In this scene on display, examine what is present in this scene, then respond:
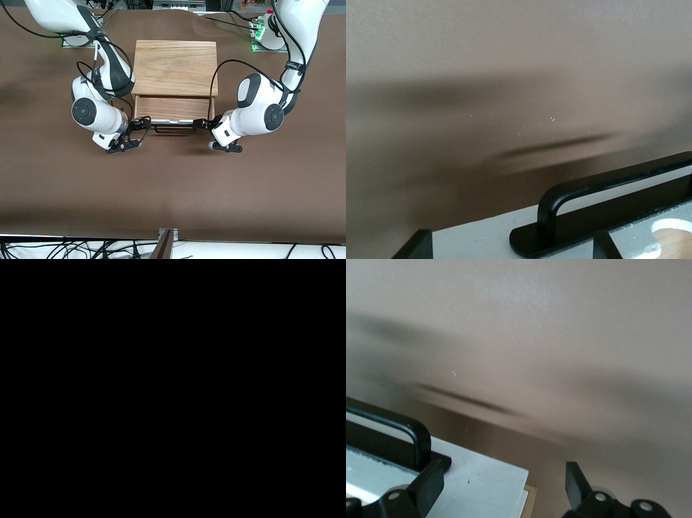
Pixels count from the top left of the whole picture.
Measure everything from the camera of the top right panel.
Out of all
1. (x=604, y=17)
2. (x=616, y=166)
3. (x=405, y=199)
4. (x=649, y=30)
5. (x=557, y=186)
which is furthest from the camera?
(x=616, y=166)

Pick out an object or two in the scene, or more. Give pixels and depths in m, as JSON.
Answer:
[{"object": "handle", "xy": [621, 193], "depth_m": 0.227}, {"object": "panel", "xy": [472, 250], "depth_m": 0.180}]

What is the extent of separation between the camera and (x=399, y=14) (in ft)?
0.808

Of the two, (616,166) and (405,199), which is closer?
(405,199)

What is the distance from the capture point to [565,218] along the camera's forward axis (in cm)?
19.7

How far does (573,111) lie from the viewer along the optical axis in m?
0.352

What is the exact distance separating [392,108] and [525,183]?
0.179m

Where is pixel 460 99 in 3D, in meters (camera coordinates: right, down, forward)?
(-0.060, -0.031, 0.289)

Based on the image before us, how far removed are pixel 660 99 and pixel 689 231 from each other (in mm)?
261

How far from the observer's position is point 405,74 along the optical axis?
260 millimetres

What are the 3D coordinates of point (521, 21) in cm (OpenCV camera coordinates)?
(0.3, -11.5, 29.3)

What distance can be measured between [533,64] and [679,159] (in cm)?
17.8

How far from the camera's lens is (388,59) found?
0.252 metres

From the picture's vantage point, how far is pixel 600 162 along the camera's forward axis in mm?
397

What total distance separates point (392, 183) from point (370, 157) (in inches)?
1.39

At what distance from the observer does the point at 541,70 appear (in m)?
0.319

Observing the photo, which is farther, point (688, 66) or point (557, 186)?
point (688, 66)

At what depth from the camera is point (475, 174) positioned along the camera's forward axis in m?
0.319
